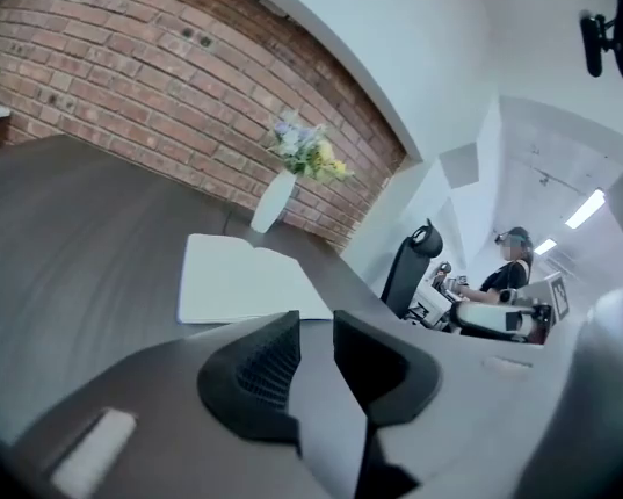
I want the one farther from the camera, the surface at x=383, y=244 or the surface at x=174, y=295.
surface at x=383, y=244
The surface at x=413, y=79 — depth, in inches? Number only.
18.3
Tell me how far into the scene the surface at x=306, y=385 sits, measured from the camera. (in inches) Number only.
8.2
between the surface at x=407, y=286 and the surface at x=288, y=250 which is further from camera
surface at x=407, y=286
